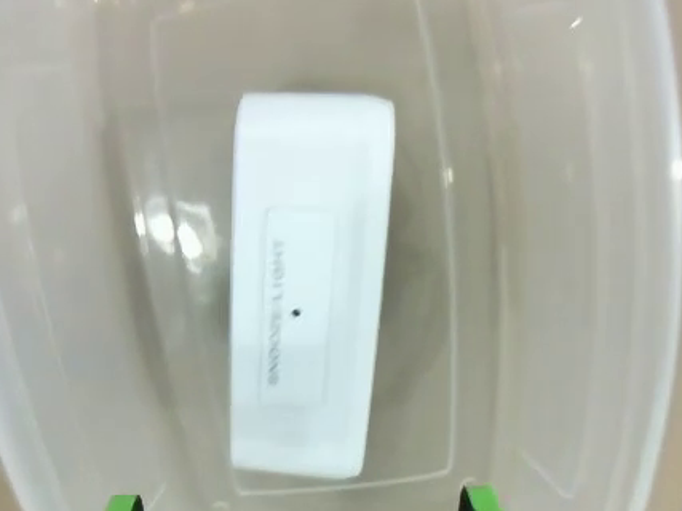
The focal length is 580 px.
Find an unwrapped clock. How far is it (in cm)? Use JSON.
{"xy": [307, 323], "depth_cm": 18.4}
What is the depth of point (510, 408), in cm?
26.7
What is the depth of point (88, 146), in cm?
23.1
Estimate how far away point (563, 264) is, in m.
0.216
